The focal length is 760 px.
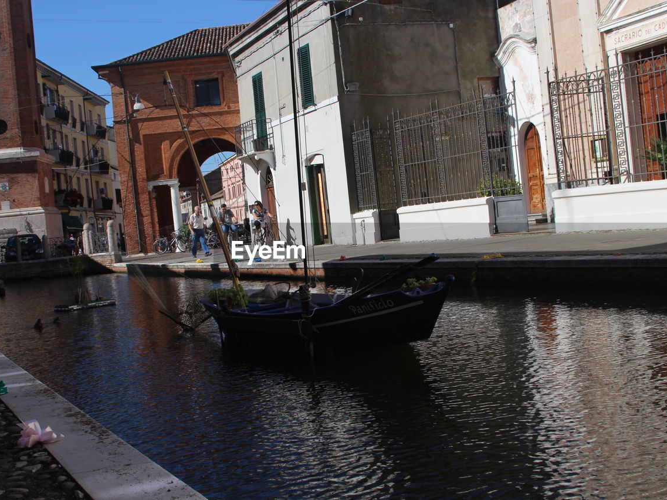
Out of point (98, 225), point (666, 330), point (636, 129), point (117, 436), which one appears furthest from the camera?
point (98, 225)

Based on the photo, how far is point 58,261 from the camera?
31374mm

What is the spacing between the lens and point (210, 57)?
37.5 metres

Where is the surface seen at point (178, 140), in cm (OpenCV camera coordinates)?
(-792, -556, 3842)

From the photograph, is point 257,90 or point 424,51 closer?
point 424,51

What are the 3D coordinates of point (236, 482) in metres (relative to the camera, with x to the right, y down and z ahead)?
(-0.55, 1.31, 4.25)

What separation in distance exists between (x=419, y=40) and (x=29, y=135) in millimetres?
20766

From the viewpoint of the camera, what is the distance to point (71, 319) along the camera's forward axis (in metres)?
13.6

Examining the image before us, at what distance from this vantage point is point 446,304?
10.8m

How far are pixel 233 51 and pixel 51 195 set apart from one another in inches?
507

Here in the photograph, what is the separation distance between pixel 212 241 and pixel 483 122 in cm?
2028

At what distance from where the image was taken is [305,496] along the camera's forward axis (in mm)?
3938

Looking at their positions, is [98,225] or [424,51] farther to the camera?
[98,225]

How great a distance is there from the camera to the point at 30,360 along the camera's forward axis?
9090 mm

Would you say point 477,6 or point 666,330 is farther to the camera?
point 477,6

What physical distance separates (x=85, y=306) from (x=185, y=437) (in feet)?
34.7

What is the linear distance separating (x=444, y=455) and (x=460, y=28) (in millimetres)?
21394

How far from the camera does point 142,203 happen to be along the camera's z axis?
126 ft

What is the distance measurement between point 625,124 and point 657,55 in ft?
5.15

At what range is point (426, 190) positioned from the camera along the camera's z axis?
20.8 metres

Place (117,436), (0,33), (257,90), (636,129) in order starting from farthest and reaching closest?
(0,33) → (257,90) → (636,129) → (117,436)

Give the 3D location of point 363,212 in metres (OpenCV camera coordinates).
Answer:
(0.89, -1.12, 22.51)

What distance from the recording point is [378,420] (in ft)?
17.1
